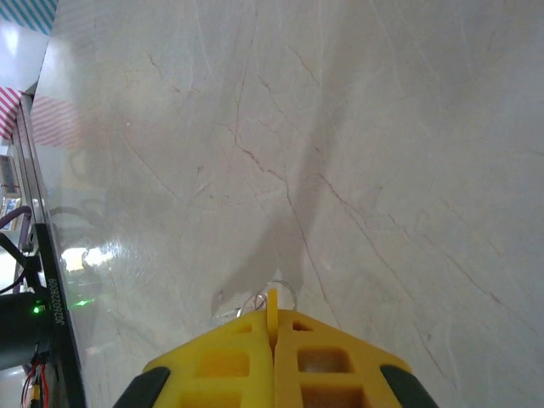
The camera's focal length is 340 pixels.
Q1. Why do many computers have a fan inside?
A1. The fan moves air over hot parts such as the processor to keep them from overheating.

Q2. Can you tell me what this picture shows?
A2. A yellow gripper points at a glossy, marble-patterned surface with reddish-brown veins, with some dark equipment and cables along the left edge.

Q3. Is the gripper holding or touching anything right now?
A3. It seems to be at or touching some thin, shiny wire-like loops at its tips.

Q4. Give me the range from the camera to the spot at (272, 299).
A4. Approximately 94 mm.

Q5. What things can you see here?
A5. Yellow gripper, thin shiny loops, marbled surface, black device with green light, cables, striped patches

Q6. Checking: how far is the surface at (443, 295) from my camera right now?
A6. It's 86 mm away.

